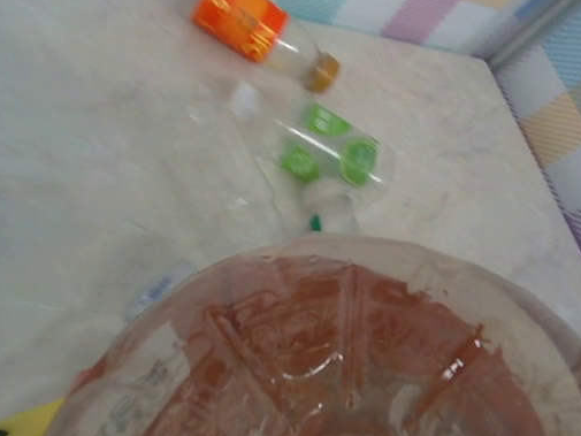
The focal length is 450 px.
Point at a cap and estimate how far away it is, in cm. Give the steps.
Location: (325, 71)
Edge pixels: (313, 91), (333, 56)
Apparent span = √((333 - 313)² + (91 - 56)²) = 40 px
Actual span ≈ 4.1 cm
Distance from the camera = focal length × actual span / apparent span = 450 × 4.1 / 40 = 46.1 cm
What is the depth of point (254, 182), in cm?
40.3
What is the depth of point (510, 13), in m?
0.694
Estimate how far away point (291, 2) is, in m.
0.536
